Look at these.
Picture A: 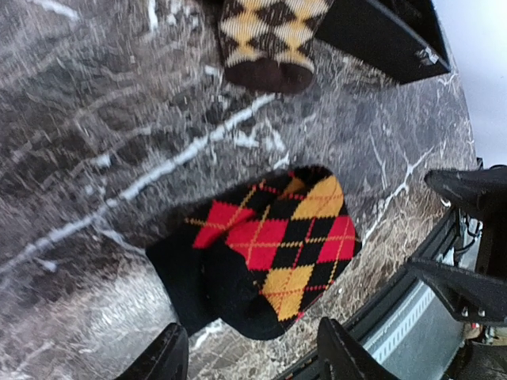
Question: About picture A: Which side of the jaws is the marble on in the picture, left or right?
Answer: left

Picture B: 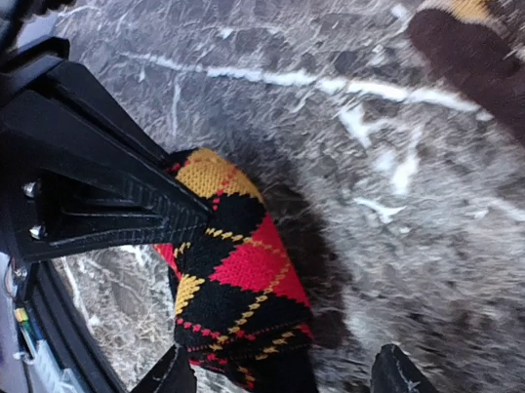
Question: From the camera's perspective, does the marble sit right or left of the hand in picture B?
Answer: right

